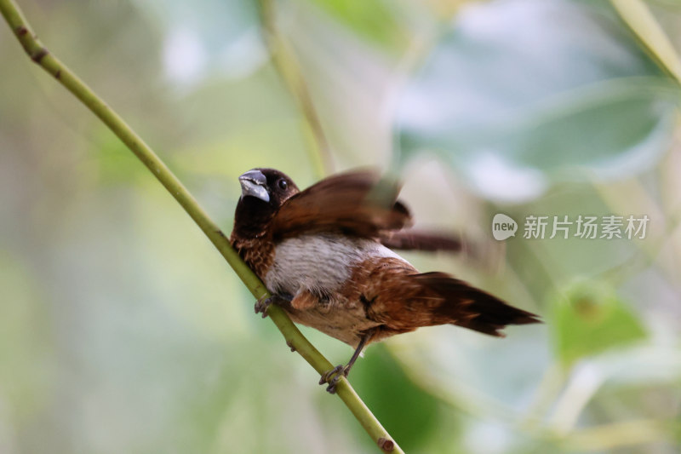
Report the depth value at the bird at pixel (x=352, y=262).
The distance from the camera to the bird at pixel (x=352, y=262) is 0.34 m.
The bird at pixel (x=352, y=262) — how long is it?
The true length of the bird at pixel (x=352, y=262), not its pixel size, is 0.10 m.
